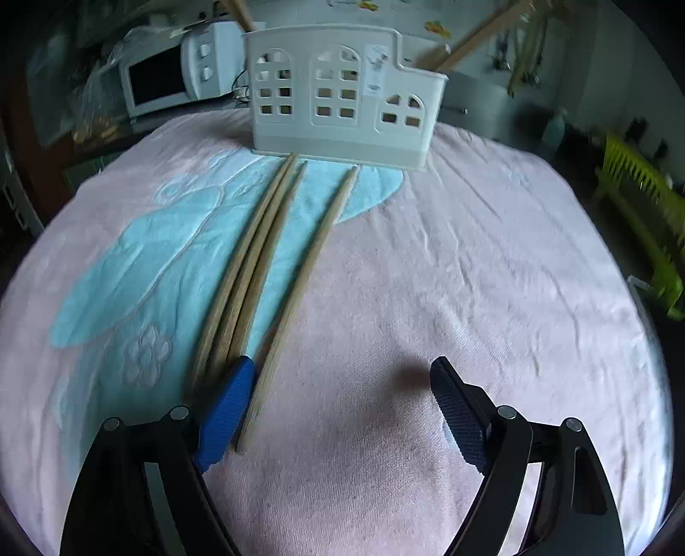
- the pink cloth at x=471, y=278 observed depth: 15.9 cm
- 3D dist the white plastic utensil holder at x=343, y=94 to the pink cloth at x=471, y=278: 19.2 cm
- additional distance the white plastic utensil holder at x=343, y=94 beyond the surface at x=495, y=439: 12.9 cm
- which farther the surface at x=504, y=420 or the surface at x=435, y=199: The surface at x=435, y=199
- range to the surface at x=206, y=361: 11.5 cm
